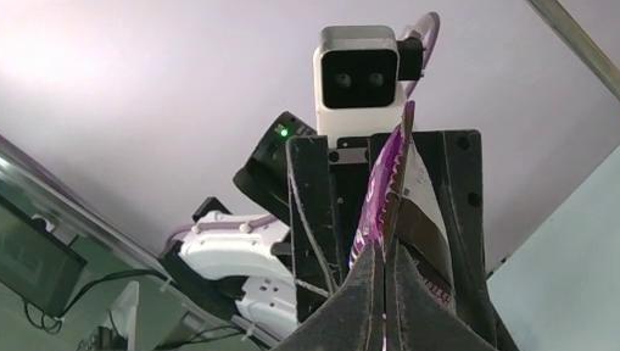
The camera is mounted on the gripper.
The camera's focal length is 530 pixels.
[request] How far does the spot at pixel (464,54) lie from the point of view of this shot (mm)? A rough figure will do. Just the number.
[reply] 780
[request] How far does the spot at pixel (50,124) lie from the point of view of this shot (mm)? A rough figure will do. Just the number.
[reply] 849
[request] How far does the spot at pixel (475,307) lie from the point of view of this shot (mm)? A rough figure will do. Just the number.
[reply] 222
[request] How far does the spot at pixel (3,94) lie from the point of view of this shot (mm)? A rough figure will do. Just the number.
[reply] 841
